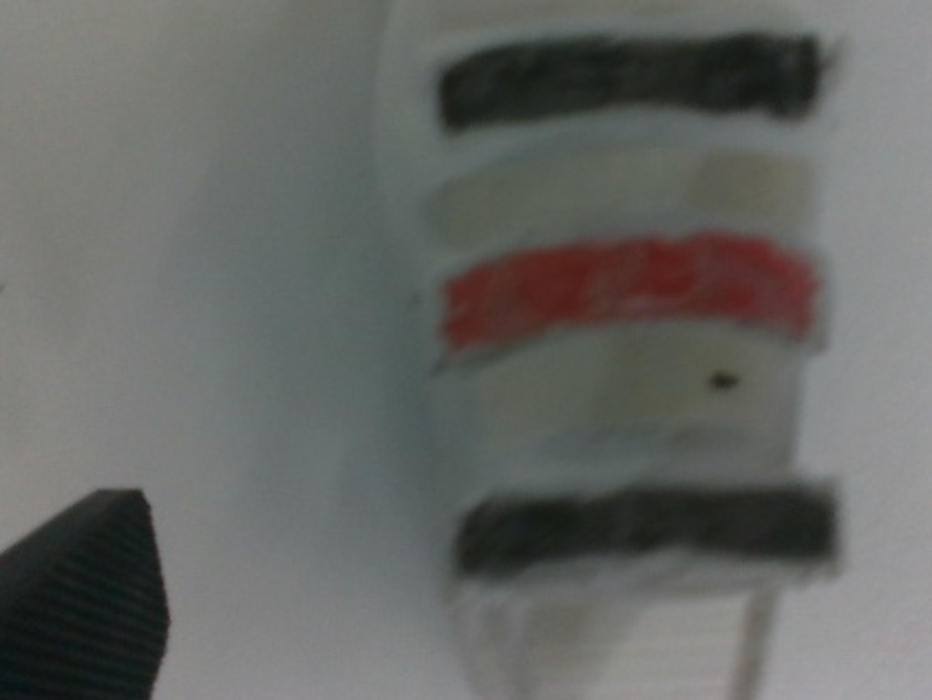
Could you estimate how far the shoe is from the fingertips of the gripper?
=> about 3.4 centimetres
